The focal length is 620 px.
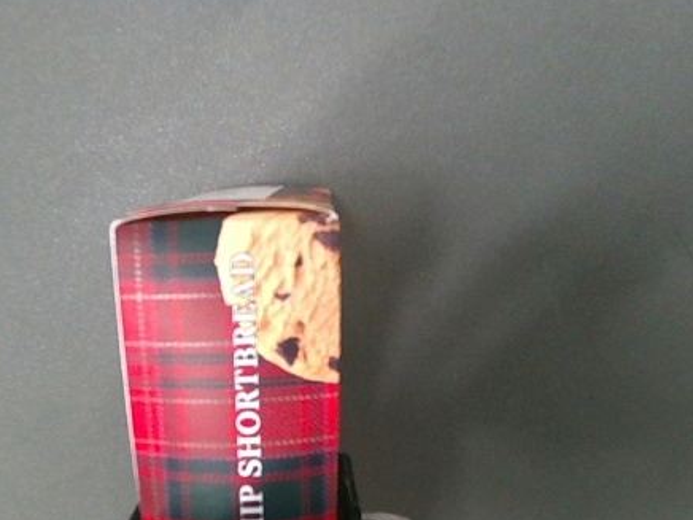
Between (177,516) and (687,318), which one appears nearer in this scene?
(177,516)

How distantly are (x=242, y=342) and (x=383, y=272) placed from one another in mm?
90

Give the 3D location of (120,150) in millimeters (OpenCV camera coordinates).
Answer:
(-71, -34, 188)

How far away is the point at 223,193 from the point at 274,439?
85 millimetres

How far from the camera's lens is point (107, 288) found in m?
0.195

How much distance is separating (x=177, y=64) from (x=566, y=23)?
0.376ft

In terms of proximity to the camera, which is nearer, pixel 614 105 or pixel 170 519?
pixel 170 519

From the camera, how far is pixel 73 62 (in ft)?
0.605

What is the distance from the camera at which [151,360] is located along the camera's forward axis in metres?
0.112

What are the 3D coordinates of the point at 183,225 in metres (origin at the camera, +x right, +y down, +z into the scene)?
(-0.029, -0.006, 0.107)

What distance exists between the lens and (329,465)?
118 millimetres

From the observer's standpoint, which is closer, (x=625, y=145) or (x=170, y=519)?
(x=170, y=519)

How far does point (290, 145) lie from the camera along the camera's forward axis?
0.619 feet

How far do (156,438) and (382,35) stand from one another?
0.131 meters

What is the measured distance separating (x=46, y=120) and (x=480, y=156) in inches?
5.29

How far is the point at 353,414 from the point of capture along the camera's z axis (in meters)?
0.201

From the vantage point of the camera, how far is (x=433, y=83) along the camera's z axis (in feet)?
0.612

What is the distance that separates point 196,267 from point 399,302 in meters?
0.099

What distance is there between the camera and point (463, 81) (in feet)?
0.612

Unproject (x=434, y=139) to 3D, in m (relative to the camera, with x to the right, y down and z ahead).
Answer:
(0.026, -0.036, 0.189)

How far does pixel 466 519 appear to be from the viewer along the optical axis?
207mm
